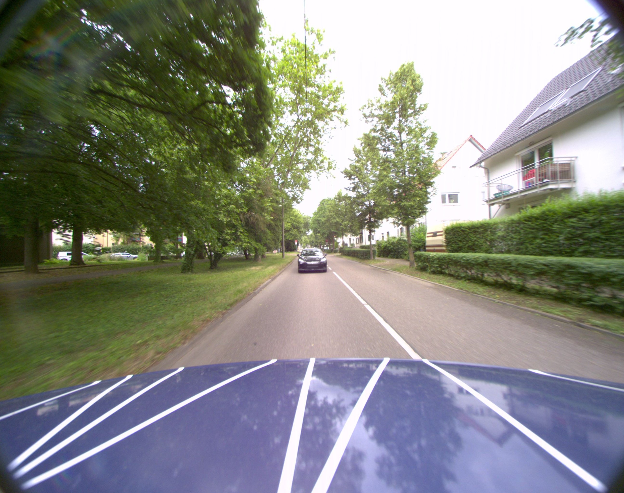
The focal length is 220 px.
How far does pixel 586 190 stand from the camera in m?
9.11

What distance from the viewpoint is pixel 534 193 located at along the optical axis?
10195 mm

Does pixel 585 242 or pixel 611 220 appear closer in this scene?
pixel 611 220

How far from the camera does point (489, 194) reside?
1262 cm

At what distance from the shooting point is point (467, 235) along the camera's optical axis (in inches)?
473

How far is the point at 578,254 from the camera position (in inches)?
283

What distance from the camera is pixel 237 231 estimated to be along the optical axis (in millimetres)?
15661

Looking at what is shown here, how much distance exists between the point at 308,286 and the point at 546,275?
710 centimetres

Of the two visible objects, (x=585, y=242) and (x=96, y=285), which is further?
(x=96, y=285)

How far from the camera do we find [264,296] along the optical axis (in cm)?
777

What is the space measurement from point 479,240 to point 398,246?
403 inches

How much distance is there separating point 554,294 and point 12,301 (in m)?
16.3

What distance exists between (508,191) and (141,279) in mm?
20969

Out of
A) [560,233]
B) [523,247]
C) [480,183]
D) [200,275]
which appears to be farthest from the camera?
[480,183]

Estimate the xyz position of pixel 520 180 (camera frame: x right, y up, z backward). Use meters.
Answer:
(11.40, 3.75, -12.08)

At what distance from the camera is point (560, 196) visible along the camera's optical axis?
10.1 metres

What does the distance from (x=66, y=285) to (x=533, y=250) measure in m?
20.2

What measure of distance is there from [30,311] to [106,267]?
14.7 m

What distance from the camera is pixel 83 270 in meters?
16.0

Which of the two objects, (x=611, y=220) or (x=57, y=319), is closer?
(x=57, y=319)

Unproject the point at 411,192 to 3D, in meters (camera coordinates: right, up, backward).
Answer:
(5.72, 3.28, -12.77)

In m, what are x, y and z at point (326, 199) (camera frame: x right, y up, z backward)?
(2.89, 10.62, -47.30)

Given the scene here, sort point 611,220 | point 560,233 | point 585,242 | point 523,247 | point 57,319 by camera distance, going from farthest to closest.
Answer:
point 523,247
point 560,233
point 585,242
point 611,220
point 57,319
